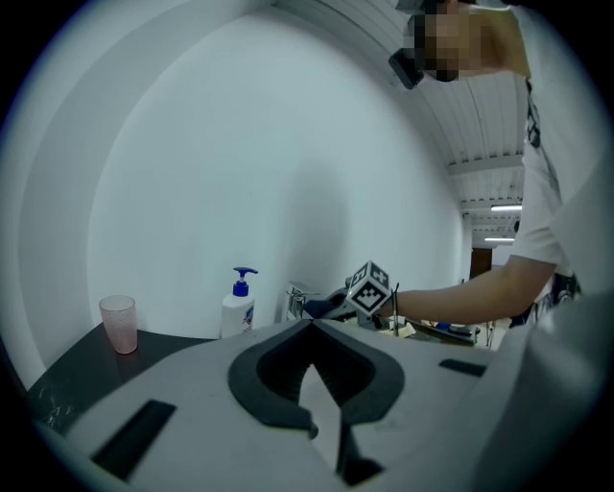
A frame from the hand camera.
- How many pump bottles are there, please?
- Just one.
- In this picture, how far from the camera is pixel x=195, y=203? No need to be exact. Reply in plain English.
- It's about 28 cm away.
- Which is closest to the camera between the soap bottle seen at x=239, y=307 and the faucet seen at x=293, y=303? Reply in plain English.
- It's the soap bottle.
- Is pixel x=357, y=202 nearer than 100 cm to the camera or not? Yes or no?
- yes
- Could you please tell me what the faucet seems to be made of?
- It seems to be made of shiny metal.
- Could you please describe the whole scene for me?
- A wide, fisheye-style view shows a dark counter against a plain pale wall, with a cup, a pump bottle and a metal faucet on it. On the right, a person in a white short-sleeved top is reaching toward the counter, near a cube printed with black-and-white markers. The gripper's own pale body and dark parts fill the foreground.
- Please tell me the depth of pixel x=289, y=129 as seen from the camera. No need to be exact. Reply in plain English.
- That's 38 cm.
